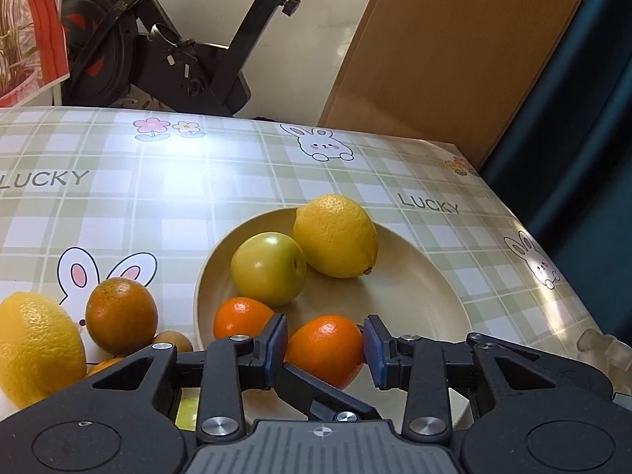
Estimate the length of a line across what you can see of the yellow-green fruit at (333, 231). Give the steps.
Real size ~ 6.1 cm
Opposite edges: (315, 198), (358, 275)
Apparent size = sqrt((358 - 315)**2 + (275 - 198)**2) = 88 px
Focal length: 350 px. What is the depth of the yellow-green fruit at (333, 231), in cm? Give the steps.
Depth = focal length * real size / apparent size = 350 * 6.1 / 88 = 24.3 cm
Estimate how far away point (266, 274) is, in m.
0.20
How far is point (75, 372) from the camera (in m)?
0.12
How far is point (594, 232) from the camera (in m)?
0.40
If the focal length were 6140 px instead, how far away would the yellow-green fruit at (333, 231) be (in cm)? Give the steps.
Depth = focal length * real size / apparent size = 6140 * 6.1 / 88 = 425.6 cm
